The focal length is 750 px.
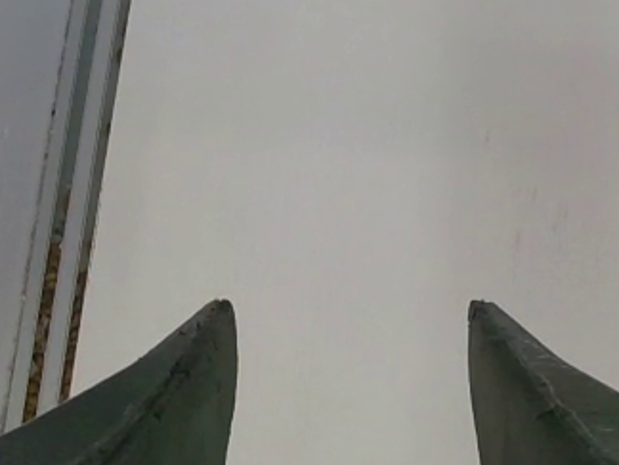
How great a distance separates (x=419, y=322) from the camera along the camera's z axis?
325mm

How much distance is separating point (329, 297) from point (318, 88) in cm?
9.7

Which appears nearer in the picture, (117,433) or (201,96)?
(117,433)

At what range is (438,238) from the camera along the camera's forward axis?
0.325 metres

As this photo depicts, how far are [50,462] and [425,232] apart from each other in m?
0.264

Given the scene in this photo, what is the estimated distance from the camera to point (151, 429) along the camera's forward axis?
0.090 meters

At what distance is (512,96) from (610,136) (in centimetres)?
4.5

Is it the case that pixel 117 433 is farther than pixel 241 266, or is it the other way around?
pixel 241 266

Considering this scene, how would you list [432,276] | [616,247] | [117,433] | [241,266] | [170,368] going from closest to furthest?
[117,433], [170,368], [616,247], [432,276], [241,266]

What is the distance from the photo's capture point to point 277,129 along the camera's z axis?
35.4cm

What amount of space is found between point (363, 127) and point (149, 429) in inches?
10.40

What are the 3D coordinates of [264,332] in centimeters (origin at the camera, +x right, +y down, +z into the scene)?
(-2.0, 4.6, 34.6)

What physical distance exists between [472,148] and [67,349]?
0.238m

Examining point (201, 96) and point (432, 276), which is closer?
point (432, 276)

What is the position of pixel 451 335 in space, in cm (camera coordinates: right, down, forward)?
(6.2, 4.5, 32.0)

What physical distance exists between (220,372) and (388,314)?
0.202 metres

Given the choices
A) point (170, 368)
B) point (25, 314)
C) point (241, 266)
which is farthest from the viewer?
point (25, 314)

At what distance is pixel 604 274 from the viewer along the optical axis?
0.303 meters

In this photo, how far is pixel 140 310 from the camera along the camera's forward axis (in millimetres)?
367

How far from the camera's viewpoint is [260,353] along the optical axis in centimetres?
34.6

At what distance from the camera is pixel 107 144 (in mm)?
387

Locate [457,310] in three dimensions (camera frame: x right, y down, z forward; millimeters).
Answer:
(65, 34, 320)

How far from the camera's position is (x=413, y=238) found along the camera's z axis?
1.078 feet
